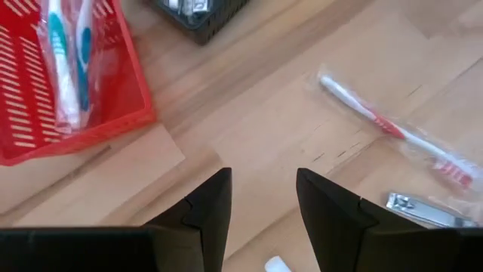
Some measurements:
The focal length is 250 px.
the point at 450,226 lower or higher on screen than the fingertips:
lower
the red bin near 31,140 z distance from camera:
8 inches
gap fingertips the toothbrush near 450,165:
8 inches
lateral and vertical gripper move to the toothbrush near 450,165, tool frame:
right by 7 inches, then down by 2 inches
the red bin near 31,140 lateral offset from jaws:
left by 7 inches
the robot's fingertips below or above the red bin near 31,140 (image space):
below
